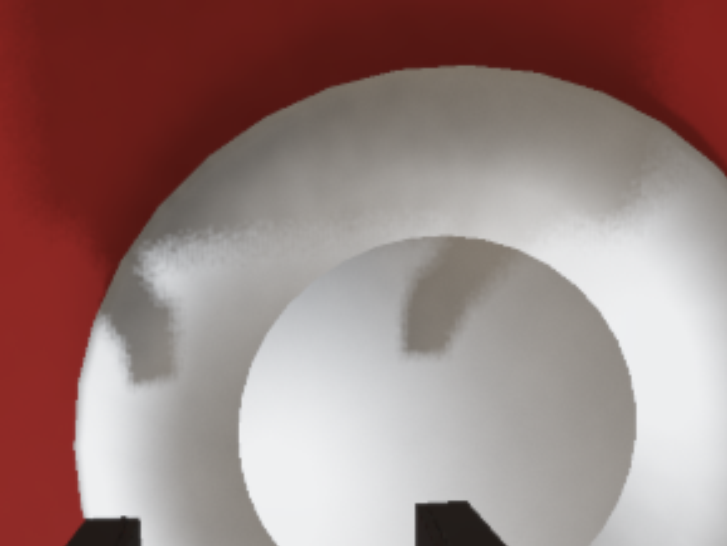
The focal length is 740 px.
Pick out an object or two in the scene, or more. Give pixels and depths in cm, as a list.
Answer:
- plate [443, 363]: 22.4 cm

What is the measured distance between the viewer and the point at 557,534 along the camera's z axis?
23.4 centimetres

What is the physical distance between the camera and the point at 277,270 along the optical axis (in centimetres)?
21.2

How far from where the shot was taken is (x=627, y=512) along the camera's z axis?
234 millimetres

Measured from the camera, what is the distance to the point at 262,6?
8.31 inches

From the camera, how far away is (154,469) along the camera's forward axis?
20.9 centimetres

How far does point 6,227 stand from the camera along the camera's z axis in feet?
0.689
